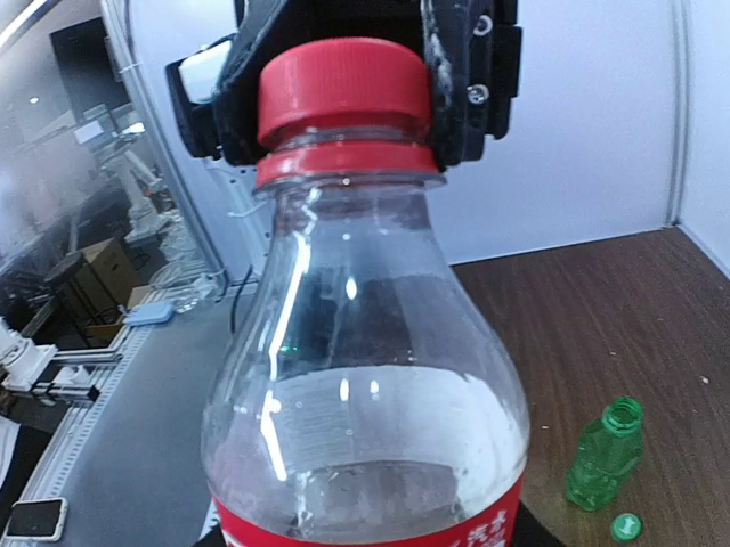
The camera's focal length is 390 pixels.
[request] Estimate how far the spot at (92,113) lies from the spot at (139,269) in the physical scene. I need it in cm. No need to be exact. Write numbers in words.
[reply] two hundred forty-five centimetres
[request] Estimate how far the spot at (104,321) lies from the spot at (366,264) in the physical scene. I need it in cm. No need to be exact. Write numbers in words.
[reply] two hundred seventy-nine centimetres
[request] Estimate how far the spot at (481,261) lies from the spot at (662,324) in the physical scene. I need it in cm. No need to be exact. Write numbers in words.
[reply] thirty-five centimetres
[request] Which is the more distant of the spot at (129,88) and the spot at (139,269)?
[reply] the spot at (139,269)
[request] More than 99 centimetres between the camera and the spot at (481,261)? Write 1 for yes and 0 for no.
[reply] 0
